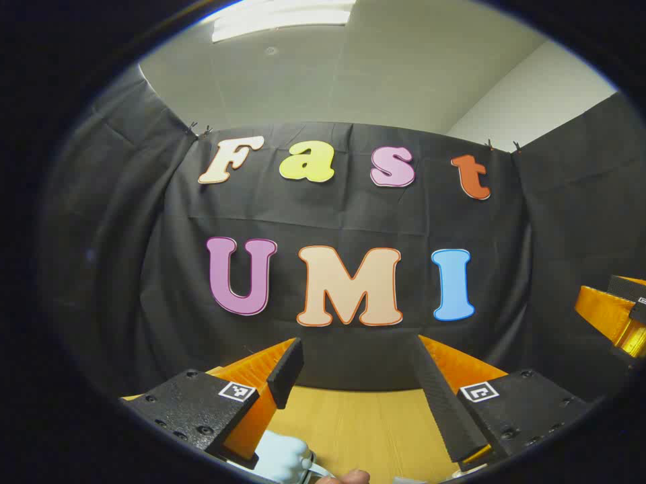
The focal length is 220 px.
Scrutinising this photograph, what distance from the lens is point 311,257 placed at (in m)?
0.706

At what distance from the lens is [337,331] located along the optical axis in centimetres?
63.3

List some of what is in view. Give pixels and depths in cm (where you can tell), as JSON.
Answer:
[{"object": "black cloth wall", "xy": [360, 215], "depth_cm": 74.9}, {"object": "wooden table", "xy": [367, 430]}]

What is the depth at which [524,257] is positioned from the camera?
1.799 ft

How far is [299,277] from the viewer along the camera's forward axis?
2.285ft

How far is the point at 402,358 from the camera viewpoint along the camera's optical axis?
583 mm

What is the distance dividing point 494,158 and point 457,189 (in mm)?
391

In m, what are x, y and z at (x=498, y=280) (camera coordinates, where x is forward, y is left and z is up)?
(0.571, -0.619, -0.160)

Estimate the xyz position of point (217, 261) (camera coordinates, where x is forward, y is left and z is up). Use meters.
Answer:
(0.740, 0.402, -0.078)

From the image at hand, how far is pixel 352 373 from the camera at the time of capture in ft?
1.947

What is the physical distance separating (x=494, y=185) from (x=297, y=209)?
0.877 meters

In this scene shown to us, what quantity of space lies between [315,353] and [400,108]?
2.289 m

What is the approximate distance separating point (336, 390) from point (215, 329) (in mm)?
508

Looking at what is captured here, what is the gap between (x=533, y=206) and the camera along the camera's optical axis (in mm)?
582

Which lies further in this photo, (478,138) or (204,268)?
(478,138)

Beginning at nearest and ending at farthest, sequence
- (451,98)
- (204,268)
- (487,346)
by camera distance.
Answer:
1. (487,346)
2. (204,268)
3. (451,98)

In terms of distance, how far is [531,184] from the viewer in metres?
0.610

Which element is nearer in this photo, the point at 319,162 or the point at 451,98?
the point at 319,162
